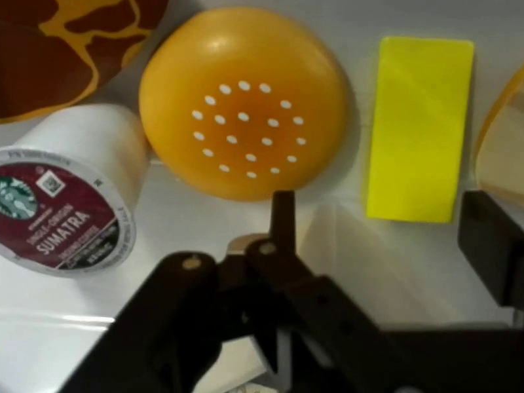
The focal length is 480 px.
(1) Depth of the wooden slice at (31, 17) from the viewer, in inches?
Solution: 5.8 in
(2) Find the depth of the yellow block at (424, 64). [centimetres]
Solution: 15.4 cm
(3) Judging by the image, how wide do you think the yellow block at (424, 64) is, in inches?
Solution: 1.2 in
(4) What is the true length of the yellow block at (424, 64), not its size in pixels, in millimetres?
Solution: 62 mm
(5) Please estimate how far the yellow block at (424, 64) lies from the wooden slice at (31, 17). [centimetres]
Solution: 12.3 cm
